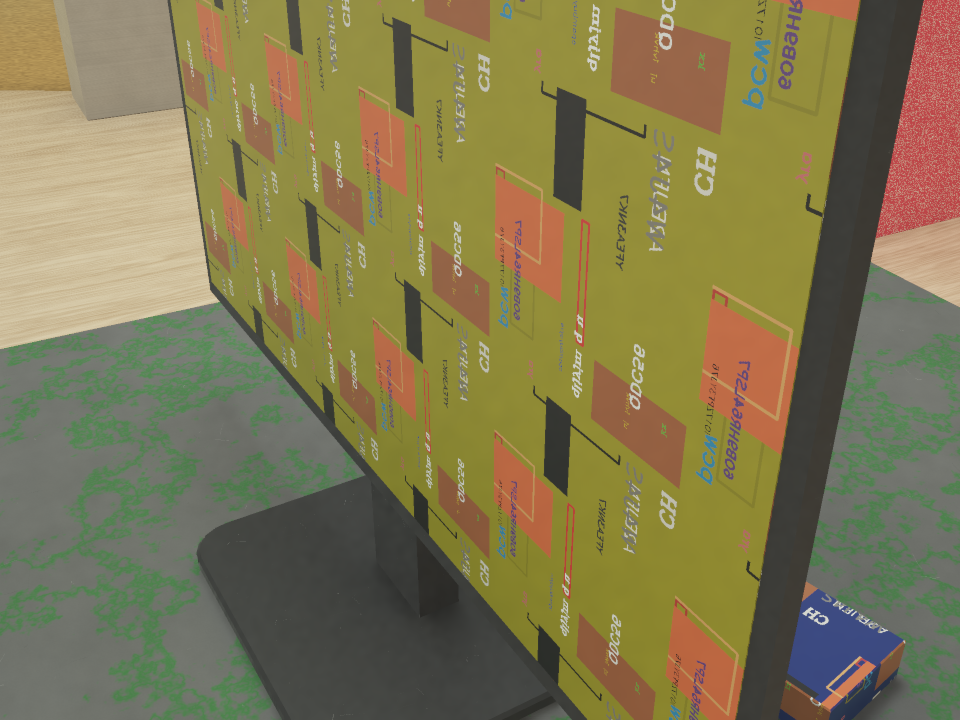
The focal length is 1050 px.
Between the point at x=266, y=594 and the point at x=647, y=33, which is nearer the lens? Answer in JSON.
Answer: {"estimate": "point at x=647, y=33"}
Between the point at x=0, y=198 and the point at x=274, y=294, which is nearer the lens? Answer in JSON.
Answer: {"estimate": "point at x=274, y=294"}
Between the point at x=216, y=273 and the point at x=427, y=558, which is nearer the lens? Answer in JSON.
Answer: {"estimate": "point at x=427, y=558"}
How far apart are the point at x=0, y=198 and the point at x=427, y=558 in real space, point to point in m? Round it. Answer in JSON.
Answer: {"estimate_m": 2.69}
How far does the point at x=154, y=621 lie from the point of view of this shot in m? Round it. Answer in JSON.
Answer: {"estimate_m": 0.60}
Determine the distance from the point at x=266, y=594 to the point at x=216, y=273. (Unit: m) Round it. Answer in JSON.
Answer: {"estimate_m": 0.24}
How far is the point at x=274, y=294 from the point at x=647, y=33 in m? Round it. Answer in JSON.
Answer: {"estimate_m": 0.39}
